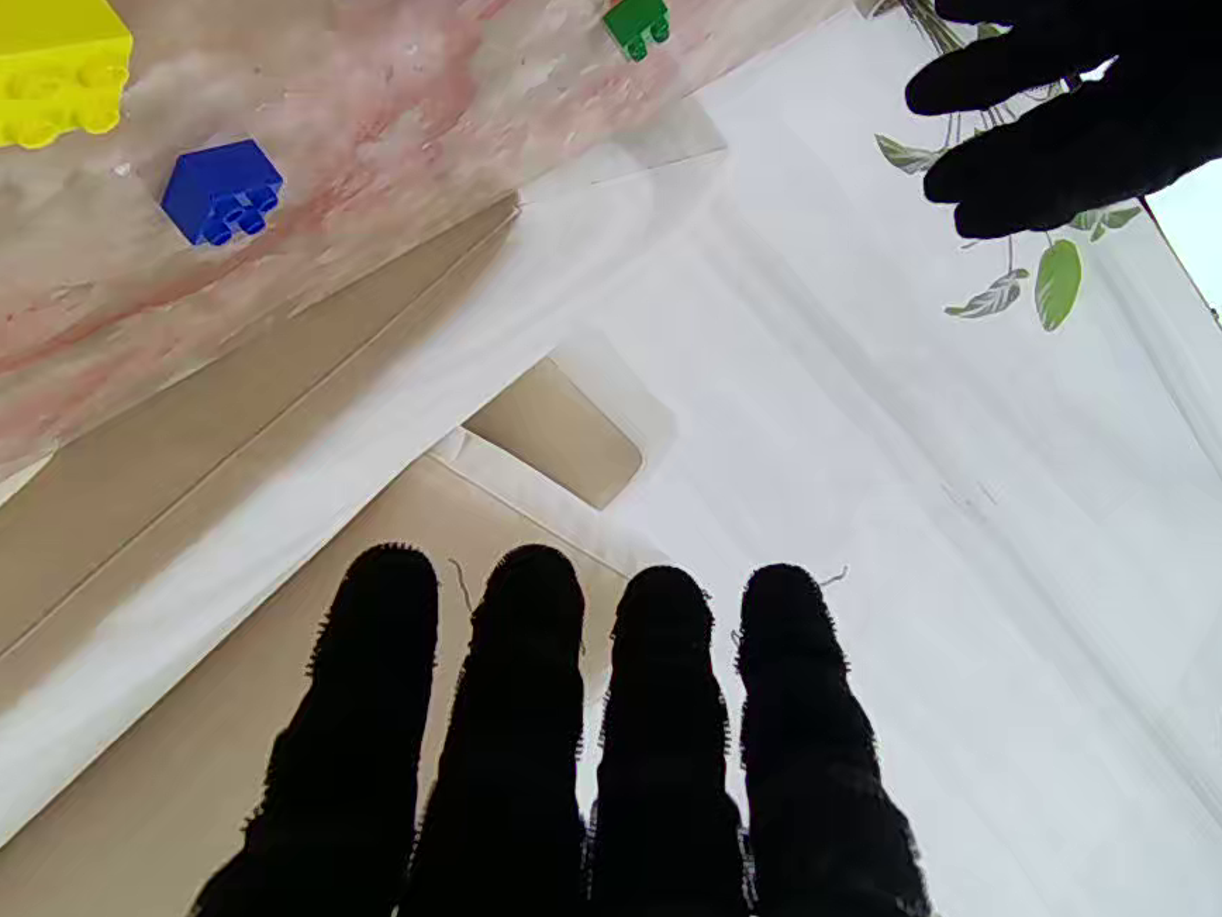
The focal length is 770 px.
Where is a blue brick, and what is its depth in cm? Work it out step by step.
Position in the image: (220, 192)
Edges: (161, 209), (283, 180)
Apparent size = √((283 − 161)² + (209 − 180)²) = 125 px
Physical size ≈ 4.6 cm
Distance = focal length × physical size / apparent size = 770 × 4.6 / 125 = 28.3 cm
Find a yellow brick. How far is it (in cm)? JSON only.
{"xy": [34, 59], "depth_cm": 17.1}
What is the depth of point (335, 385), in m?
0.523
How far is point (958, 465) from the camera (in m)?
0.810
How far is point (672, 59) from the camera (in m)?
0.569
